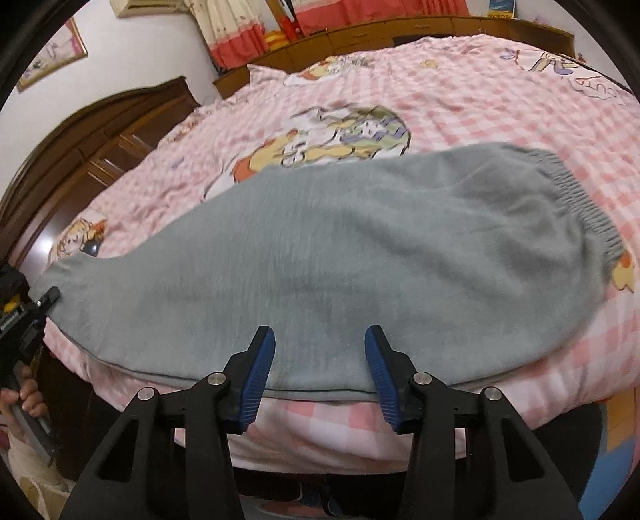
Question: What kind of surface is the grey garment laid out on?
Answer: It is laid out on a bed with a pink and white checked cover that has cartoon pictures on it.

Question: Depth reading at pixel [417, 413], in cm?
Answer: 6.1 cm

Question: Camera-to-pants at [340, 260] range, in cm?
Answer: 15.4 cm

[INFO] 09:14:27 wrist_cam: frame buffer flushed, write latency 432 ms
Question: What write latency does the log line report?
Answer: The log line reports a write latency of 432 ms.

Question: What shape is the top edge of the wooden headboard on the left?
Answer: Curved, like an arch

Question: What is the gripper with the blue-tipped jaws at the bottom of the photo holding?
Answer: Nothing

